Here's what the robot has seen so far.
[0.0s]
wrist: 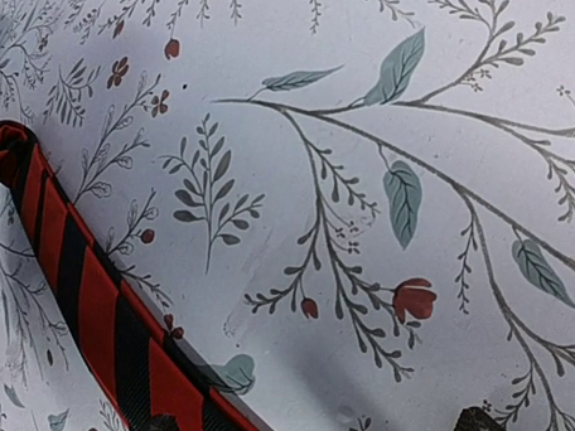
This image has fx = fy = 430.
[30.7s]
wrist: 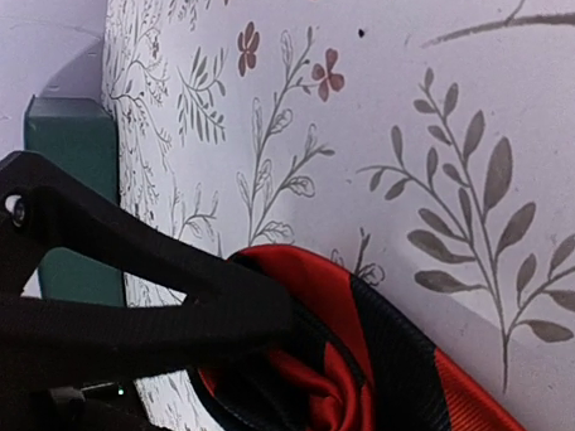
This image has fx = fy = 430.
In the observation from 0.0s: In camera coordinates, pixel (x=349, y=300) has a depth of 4.6 inches.
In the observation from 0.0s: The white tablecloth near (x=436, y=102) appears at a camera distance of 4.4 inches.
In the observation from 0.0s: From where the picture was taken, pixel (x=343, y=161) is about 4.9 inches away.
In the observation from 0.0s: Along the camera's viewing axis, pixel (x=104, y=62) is 8.1 inches out.
